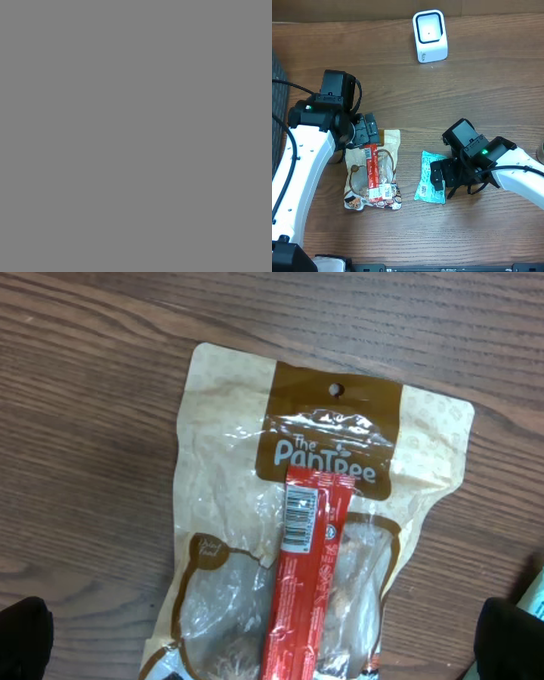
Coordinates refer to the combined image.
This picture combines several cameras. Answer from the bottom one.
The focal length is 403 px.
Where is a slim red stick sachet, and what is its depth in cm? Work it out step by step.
Position in the image: (303, 590)
Edge pixels: (276, 581), (329, 591)
Size in pixels = sqrt((329 - 276)**2 + (591 - 581)**2) = 54 px
Physical size ~ 2.8 cm
Depth = focal length * physical size / size in pixels = 403 * 2.8 / 54 = 20.9 cm
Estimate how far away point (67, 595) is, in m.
0.243
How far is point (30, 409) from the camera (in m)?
0.221
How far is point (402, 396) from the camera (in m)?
0.213
